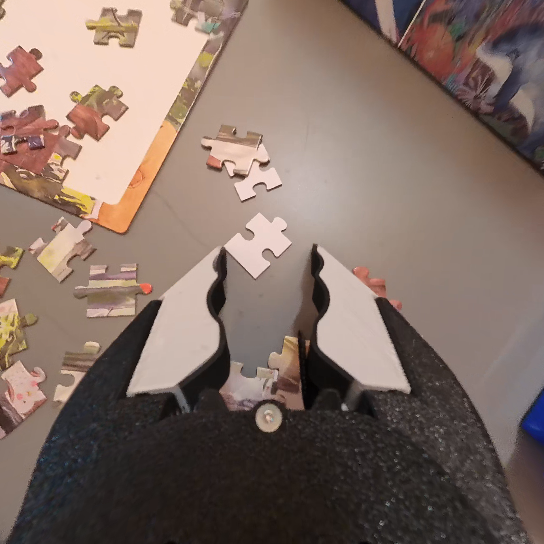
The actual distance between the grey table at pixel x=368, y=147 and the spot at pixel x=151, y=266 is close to 6.8 inches.
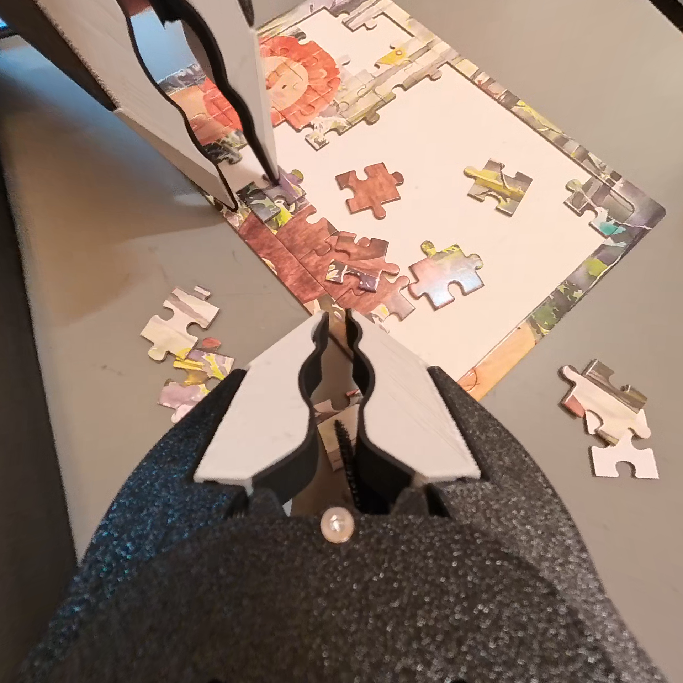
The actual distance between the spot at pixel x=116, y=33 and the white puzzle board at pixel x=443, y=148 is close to 7.0 inches.
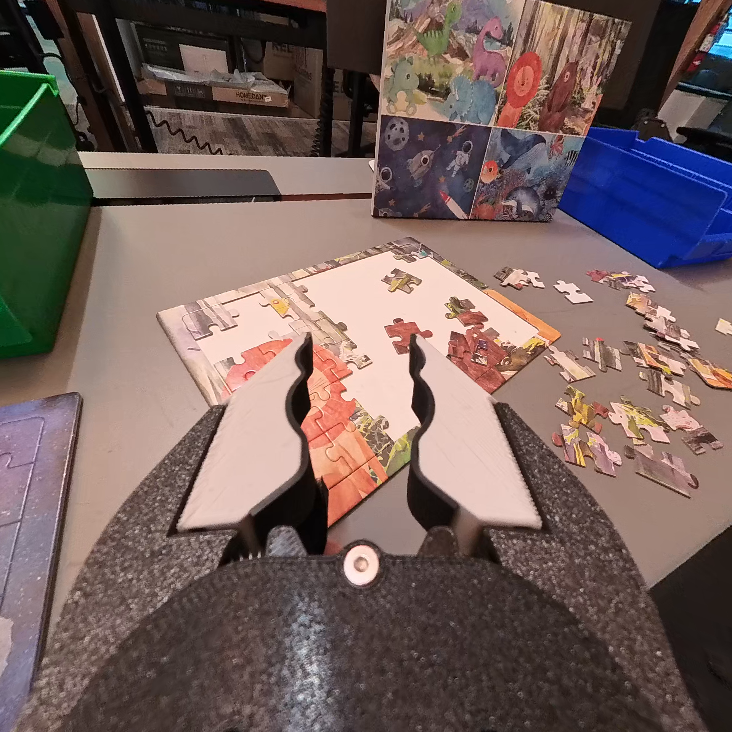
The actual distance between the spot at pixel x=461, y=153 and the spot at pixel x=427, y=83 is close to 3.5 inches.
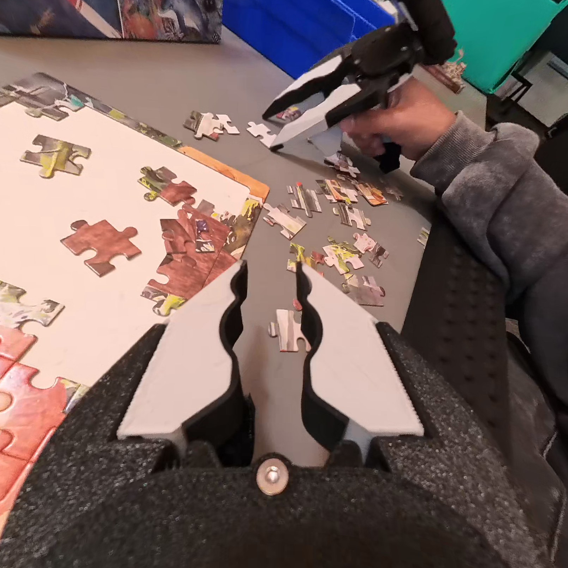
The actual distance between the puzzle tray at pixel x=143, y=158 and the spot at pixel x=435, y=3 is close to 11.0 inches.
